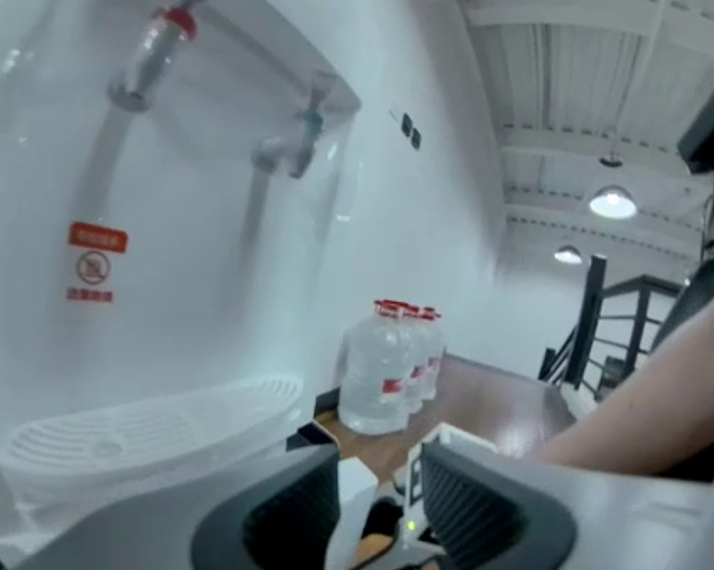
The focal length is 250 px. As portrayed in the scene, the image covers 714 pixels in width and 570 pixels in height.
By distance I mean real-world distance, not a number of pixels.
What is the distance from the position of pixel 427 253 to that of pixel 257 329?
1378 mm

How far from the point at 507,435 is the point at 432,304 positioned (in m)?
0.950

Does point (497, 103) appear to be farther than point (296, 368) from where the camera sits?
Yes

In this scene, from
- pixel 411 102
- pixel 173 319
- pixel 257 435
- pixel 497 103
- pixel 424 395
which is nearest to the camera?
pixel 173 319

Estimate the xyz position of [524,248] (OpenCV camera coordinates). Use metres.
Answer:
(2.629, -0.639, 3.631)

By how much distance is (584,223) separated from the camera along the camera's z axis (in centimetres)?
303.9

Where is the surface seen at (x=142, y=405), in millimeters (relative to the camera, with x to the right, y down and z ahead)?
(-144, 75, 128)

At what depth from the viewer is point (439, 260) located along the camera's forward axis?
164.5 cm

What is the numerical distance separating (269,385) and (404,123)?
46.28 inches

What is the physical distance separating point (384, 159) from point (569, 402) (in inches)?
83.04

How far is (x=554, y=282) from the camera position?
3.306 m

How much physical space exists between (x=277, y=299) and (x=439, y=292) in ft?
5.541

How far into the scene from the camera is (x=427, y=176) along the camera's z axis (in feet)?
4.243

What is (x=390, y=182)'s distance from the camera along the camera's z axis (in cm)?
103.2

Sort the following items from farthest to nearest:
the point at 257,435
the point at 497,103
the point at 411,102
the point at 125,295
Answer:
the point at 497,103
the point at 411,102
the point at 257,435
the point at 125,295

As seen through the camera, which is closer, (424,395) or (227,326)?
(227,326)

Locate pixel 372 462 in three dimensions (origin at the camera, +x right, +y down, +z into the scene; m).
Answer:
(0.048, 0.562, 0.685)

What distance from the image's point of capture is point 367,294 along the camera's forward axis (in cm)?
104.1

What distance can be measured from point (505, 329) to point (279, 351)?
4.069 metres

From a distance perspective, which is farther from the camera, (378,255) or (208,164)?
(378,255)

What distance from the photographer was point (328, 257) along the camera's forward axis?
0.242m

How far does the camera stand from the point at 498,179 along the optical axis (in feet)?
9.034

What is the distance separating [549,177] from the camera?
266.3cm
